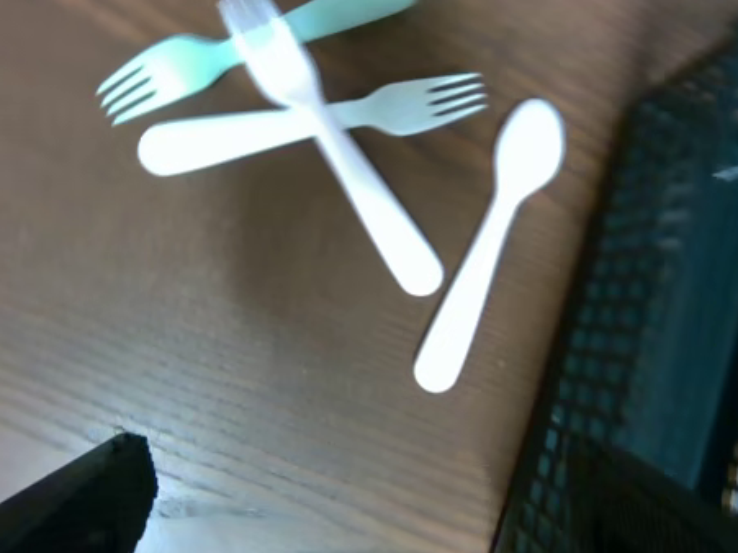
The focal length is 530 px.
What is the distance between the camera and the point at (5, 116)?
About 222 mm

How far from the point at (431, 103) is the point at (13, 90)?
About 189 mm

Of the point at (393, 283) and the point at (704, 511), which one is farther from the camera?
The point at (393, 283)

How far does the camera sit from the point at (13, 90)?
About 223 mm

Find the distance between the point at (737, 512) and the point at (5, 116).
About 389 mm

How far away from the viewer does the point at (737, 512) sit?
About 266 mm

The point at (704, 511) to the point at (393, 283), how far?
About 198 mm

